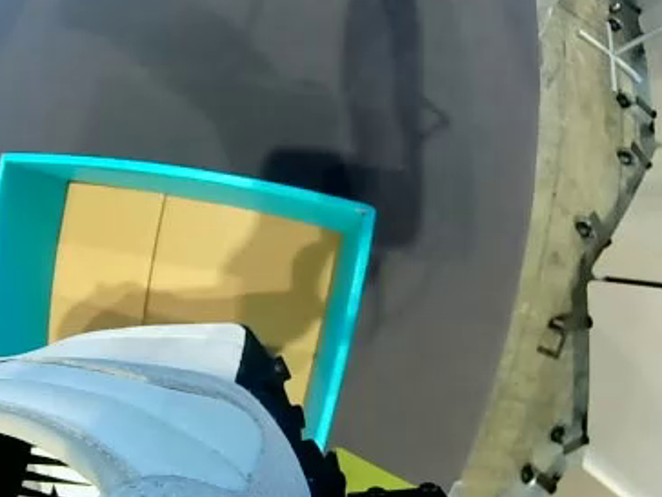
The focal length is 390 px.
**600 mm — is the point at (137, 70) closer than that to the camera? Write 1 for yes and 0 for no.**
1

**What's the as-the-crow-flies distance from the point at (448, 330) to the point at (513, 456)?**
approximately 1234 mm

**What's the as-the-crow-flies distance from the point at (233, 62) to the point at (531, 335)?**
approximately 1322 mm

**The point at (233, 62) is how far from the camera?**
approximately 439 mm

